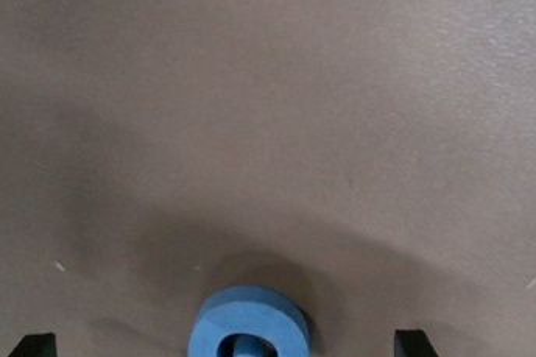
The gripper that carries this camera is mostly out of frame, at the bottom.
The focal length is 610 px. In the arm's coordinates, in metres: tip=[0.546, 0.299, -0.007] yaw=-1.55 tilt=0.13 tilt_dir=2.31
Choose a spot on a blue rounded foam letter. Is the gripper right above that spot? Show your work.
Blue rounded foam letter: at (250, 342)
Where the gripper would land: (225, 345)
Offset right in the picture ≈ 0.007 m
Offset up in the picture ≈ 0.005 m
Picture right, in the arm's axes = (cos(yaw), sin(yaw)) = (cos(-1.55), sin(-1.55)) = (0.021, -1.000)
Picture up, in the arm's axes = (-sin(yaw), cos(yaw)) = (1.000, 0.021)
Move = offset right × picture right + offset up × picture up = 0.007 × (0.021, -1.000) + 0.005 × (1.000, 0.021) = (0.005, -0.007) m
Goal = tip + move = (0.546, 0.299) + (0.005, -0.007) = (0.551, 0.292) m
Length of the move = √(0.005² + (-0.007)²) = 0.009 m
Lined up (within 0.02 m)? 0.009 < 0.02, so yes
